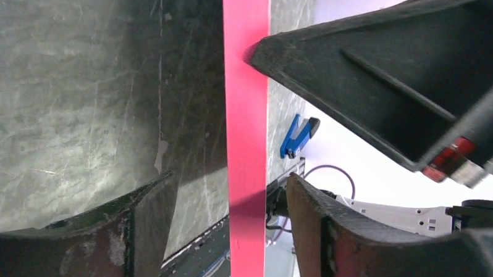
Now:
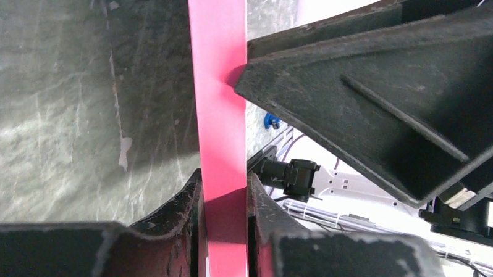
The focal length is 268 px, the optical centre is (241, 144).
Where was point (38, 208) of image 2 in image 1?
[80, 195]
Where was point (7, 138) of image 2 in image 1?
[67, 119]
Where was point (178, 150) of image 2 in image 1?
[205, 164]
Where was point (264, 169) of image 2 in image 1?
[280, 198]
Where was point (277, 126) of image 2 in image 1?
[292, 156]
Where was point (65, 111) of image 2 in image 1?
[117, 103]
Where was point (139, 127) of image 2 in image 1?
[176, 133]
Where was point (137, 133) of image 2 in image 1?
[173, 138]
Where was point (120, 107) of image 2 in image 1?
[162, 109]
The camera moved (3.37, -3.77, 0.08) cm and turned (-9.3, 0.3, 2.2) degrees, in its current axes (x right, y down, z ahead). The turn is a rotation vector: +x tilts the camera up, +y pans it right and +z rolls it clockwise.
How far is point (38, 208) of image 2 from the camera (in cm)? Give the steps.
In image 1: (80, 195)
Lens distortion: small
Without the rotation = (80, 195) rotated by (9.3, -0.3, -2.2) degrees = (82, 157)
Disparity in y = 157 - 208 = -51 px
Pixels from centre = 157 - 144 = 13 px
Depth = (focal length · move down - pixels from centre · move ahead) / disparity = (268 · (-3.77) - 13 · 0.08) / (-51) = (-1010.36 - 1.04) / (-51) = -1011.4 / (-51) = 19.8 cm
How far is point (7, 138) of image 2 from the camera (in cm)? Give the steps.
In image 1: (67, 119)
Lens distortion: small
Without the rotation = (67, 119) rotated by (9.3, -0.3, -2.2) degrees = (59, 81)
Disparity in y = 81 - 138 = -57 px
Pixels from centre = 81 - 144 = -63 px
Depth = (focal length · move down - pixels from centre · move ahead) / disparity = (268 · (-3.77) - (-63) · 0.08) / (-57) = (-1010.36 - (-5.04)) / (-57) = -1005.32 / (-57) = 17.6 cm
